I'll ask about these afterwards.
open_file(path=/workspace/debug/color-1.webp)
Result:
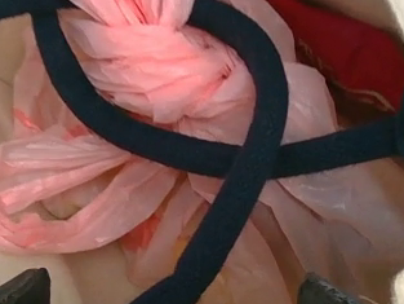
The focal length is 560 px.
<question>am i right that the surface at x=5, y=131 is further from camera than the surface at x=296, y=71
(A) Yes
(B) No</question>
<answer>A</answer>
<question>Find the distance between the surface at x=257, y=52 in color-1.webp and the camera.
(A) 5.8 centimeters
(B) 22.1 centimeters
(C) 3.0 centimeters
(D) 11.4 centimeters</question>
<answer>B</answer>
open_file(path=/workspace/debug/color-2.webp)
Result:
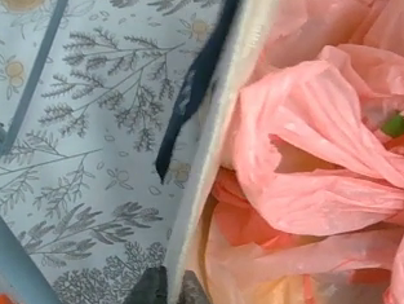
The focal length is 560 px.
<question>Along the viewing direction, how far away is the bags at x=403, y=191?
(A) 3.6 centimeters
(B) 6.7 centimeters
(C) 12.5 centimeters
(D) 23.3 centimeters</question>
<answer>D</answer>
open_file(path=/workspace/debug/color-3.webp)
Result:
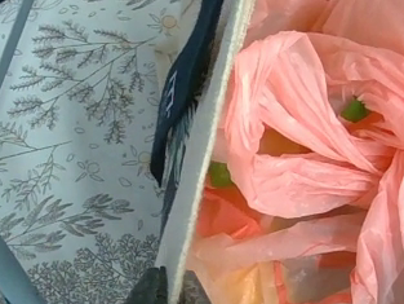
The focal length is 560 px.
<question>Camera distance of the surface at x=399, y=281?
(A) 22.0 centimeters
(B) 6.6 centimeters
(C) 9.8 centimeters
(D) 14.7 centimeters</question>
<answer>A</answer>
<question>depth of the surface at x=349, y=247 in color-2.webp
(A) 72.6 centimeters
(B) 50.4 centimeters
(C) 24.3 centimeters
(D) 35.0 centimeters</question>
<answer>C</answer>
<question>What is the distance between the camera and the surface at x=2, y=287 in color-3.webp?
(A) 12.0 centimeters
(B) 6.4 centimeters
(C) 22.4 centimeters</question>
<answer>C</answer>
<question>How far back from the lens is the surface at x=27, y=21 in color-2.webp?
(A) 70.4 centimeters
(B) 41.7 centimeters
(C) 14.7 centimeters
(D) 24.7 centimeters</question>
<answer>B</answer>
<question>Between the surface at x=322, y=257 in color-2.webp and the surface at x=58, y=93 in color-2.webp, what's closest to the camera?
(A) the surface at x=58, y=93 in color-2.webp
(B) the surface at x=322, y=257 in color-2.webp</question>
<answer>B</answer>
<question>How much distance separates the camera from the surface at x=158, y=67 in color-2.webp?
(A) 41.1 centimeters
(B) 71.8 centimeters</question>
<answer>A</answer>
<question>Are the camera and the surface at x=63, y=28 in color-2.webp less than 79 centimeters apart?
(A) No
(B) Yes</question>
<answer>B</answer>
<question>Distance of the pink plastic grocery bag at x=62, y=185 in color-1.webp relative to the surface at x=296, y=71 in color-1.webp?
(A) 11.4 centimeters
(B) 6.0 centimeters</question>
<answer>A</answer>
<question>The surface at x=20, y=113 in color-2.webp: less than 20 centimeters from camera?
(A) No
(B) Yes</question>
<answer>A</answer>
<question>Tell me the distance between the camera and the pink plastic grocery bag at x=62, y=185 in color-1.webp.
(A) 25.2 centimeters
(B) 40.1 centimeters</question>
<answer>A</answer>
